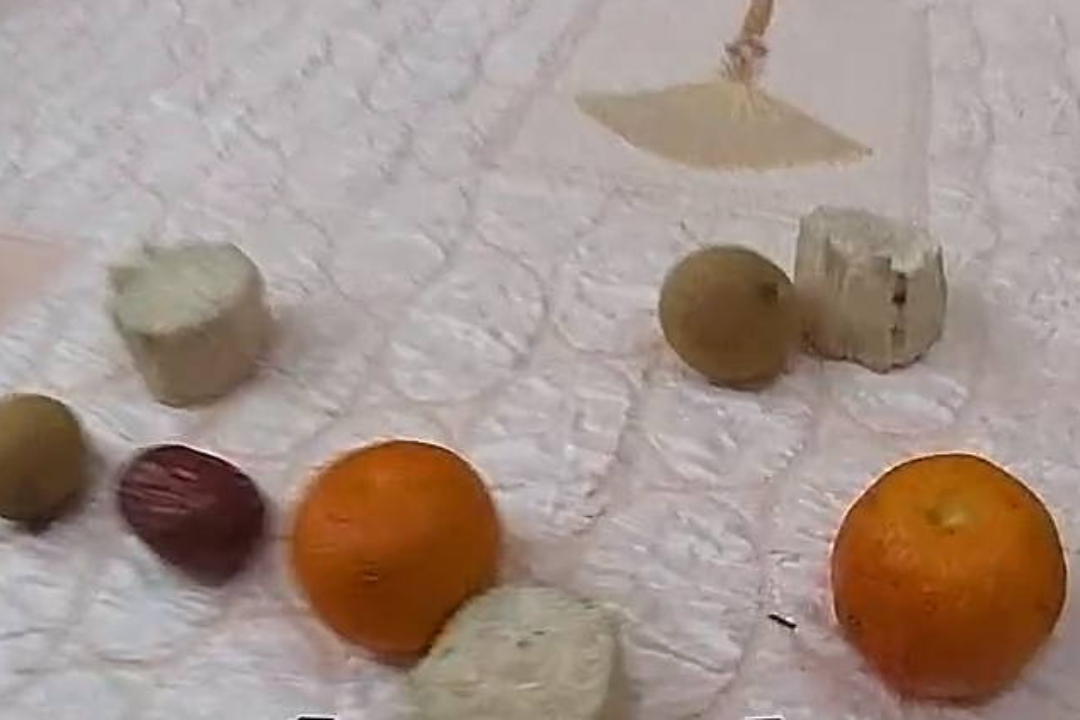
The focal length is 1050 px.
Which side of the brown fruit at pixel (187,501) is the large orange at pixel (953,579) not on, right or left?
left
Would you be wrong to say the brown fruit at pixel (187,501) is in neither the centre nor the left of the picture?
yes
